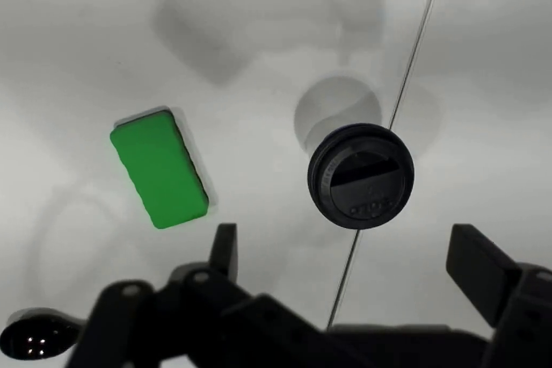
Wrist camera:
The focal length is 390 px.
Query: After a horizontal flip of the picture, would the black lid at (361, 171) sit further to the right or left than the green block at (146, 138)?
Result: left
Query: In this photo, which edge of the black lid faces toward the green block at (146, 138): left or right?
Result: left
